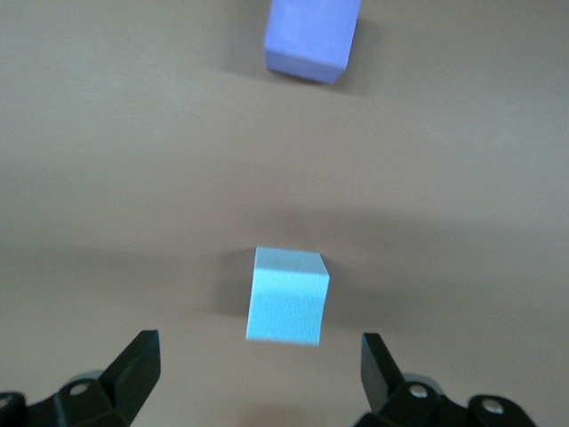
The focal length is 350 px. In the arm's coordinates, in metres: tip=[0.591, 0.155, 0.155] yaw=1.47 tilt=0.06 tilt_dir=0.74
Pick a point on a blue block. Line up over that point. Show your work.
Blue block: at (286, 296)
Where the gripper would land: (265, 272)
Offset right in the picture ≈ 0.016 m
Offset up in the picture ≈ -0.019 m
Picture right, in the arm's axes = (cos(yaw), sin(yaw)) = (cos(1.47), sin(1.47)) = (0.101, 0.995)
Picture up, in the arm's axes = (-sin(yaw), cos(yaw)) = (-0.995, 0.101)
Move = offset right × picture right + offset up × picture up = 0.016 × (0.101, 0.995) + (-0.019) × (-0.995, 0.101) = (0.021, 0.014) m
New position = tip + move = (0.591, 0.155) + (0.021, 0.014) = (0.612, 0.169) m
Length of the move = √(0.021² + 0.014²) = 0.025 m
Lined up to begin with (within 0.02 m)? 0.025 ≥ 0.02, so no
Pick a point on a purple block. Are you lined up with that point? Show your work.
Purple block: at (311, 36)
Where the gripper would land: (265, 272)
Offset right in the picture ≈ 0.035 m
Offset up in the picture ≈ 0.168 m
Picture right, in the arm's axes = (cos(yaw), sin(yaw)) = (cos(1.47), sin(1.47)) = (0.101, 0.995)
Picture up, in the arm's axes = (-sin(yaw), cos(yaw)) = (-0.995, 0.101)
Move = offset right × picture right + offset up × picture up = 0.035 × (0.101, 0.995) + 0.168 × (-0.995, 0.101) = (-0.164, 0.052) m
New position = tip + move = (0.591, 0.155) + (-0.164, 0.052) = (0.427, 0.207) m
Length of the move = √((-0.164)² + 0.052²) = 0.172 m
Lined up (within 0.02 m)? 0.172 ≥ 0.02, so no
